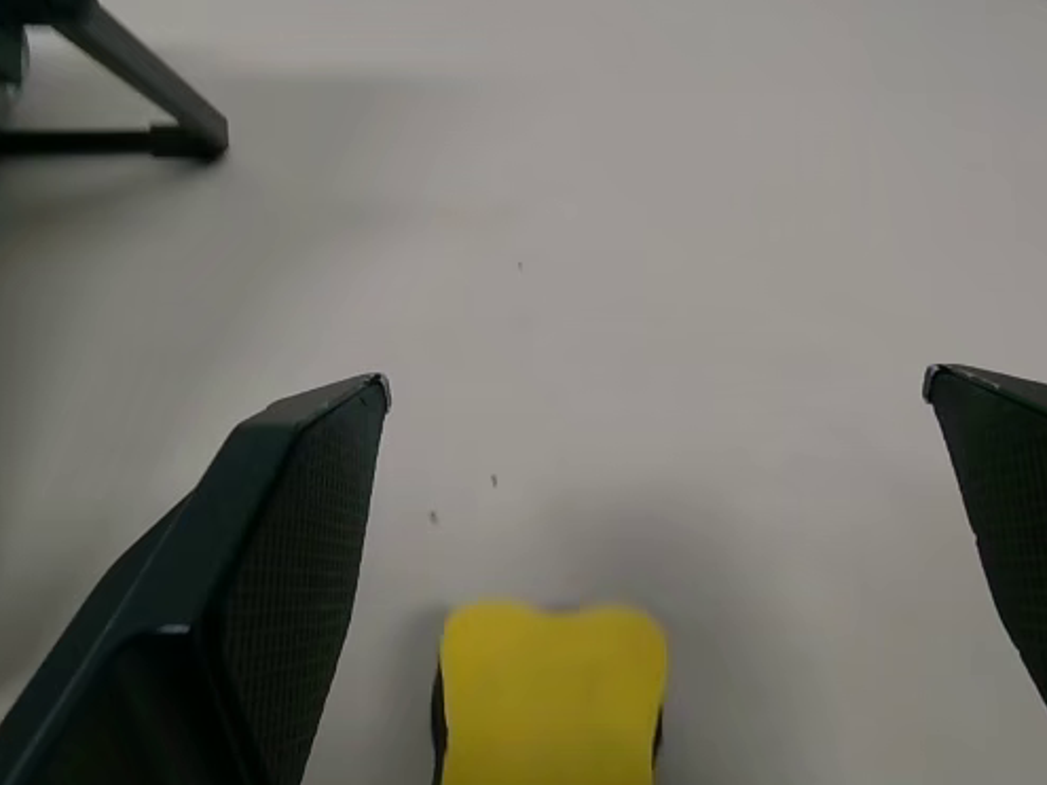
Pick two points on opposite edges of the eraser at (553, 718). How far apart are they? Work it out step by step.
Real span ~ 3.3 cm
Opposite edges: (431, 714), (660, 723)
Apparent span = sqrt((660 - 431)**2 + (723 - 714)**2) = 229 px
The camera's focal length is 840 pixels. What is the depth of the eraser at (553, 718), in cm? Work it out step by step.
Depth = focal length * real span / apparent span = 840 * 3.3 / 229 = 12.1 cm
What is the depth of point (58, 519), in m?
0.146
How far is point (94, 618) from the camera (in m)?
0.060
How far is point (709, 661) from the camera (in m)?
0.139
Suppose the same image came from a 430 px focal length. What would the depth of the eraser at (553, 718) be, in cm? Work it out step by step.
Depth = focal length * real span / apparent span = 430 * 3.3 / 229 = 6.2 cm
